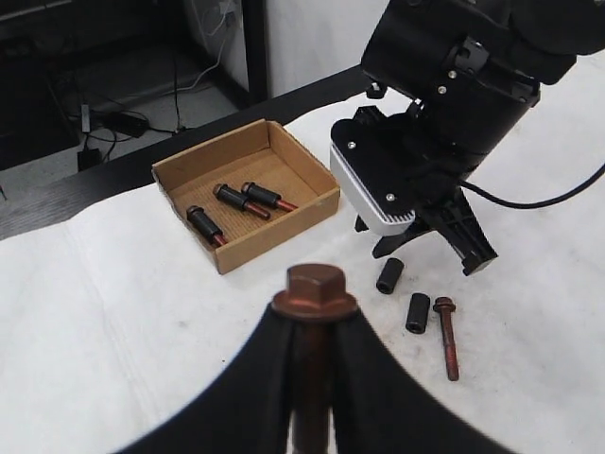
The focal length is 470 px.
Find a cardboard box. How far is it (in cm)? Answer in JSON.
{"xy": [285, 232], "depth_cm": 48.3}
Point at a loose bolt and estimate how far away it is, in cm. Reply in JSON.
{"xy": [448, 336], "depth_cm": 41.1}
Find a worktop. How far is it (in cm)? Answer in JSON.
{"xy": [112, 312], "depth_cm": 44.1}
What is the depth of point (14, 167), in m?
1.610
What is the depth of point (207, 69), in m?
1.942
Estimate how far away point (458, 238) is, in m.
0.331
